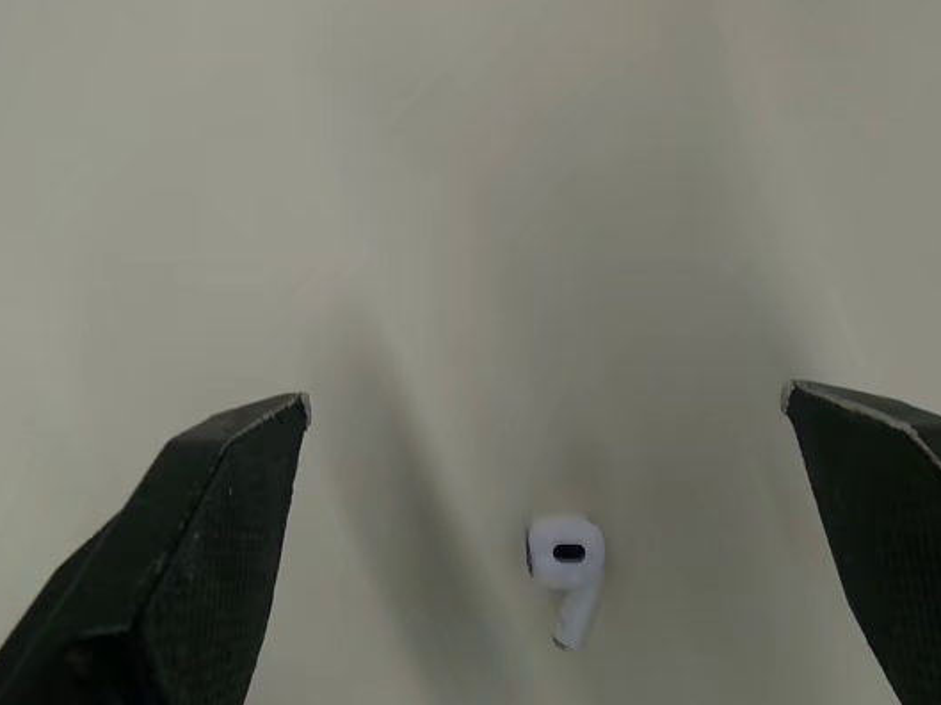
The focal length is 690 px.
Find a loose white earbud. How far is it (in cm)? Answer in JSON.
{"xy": [566, 567], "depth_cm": 13.3}
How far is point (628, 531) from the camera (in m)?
0.14
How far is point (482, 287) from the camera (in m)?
0.13
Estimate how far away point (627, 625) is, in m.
0.14
